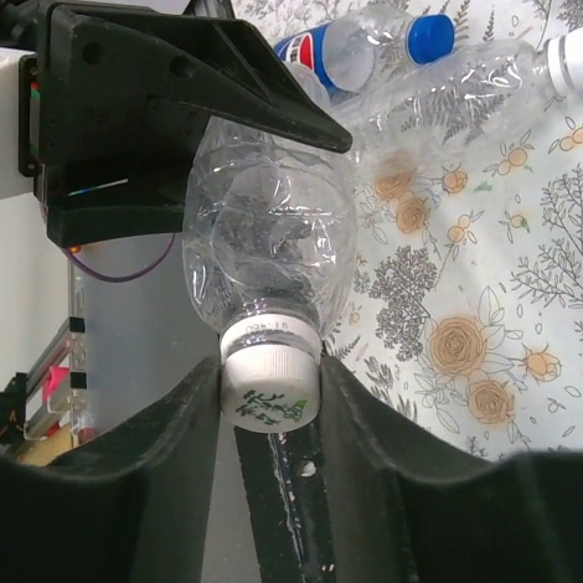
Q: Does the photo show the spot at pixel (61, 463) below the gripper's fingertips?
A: yes
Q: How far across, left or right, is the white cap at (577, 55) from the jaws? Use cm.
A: 15.6 centimetres right
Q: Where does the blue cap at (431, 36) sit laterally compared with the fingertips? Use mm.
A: 106 millimetres right
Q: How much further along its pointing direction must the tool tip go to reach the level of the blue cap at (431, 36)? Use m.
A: 0.269 metres
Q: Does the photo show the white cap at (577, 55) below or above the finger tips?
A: above
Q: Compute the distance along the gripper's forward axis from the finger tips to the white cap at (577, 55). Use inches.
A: 7.0 inches
